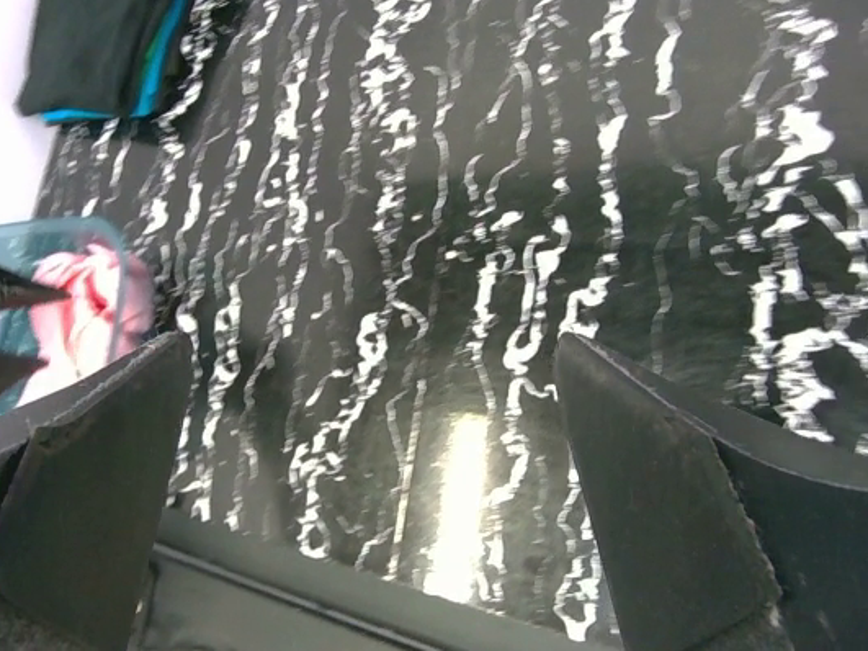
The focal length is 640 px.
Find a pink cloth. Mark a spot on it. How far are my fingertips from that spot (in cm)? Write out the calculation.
Where the fingertips would meet: at (370, 349), depth ≈ 14.9 cm
Pink cloth: at (71, 327), depth ≈ 63.1 cm
Forward = object depth − fingertip depth = 63.1 − 14.9 = 48.2 cm
Right of the fingertips ≈ -30.2 cm
Down from the fingertips ≈ 4.2 cm
Total distance = √(forward² + right² + down²) = √(48.2² + (-30.2)² + 4.2²) = 57.0 cm
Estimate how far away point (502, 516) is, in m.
0.457
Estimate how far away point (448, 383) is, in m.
0.501
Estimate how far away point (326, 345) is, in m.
0.564
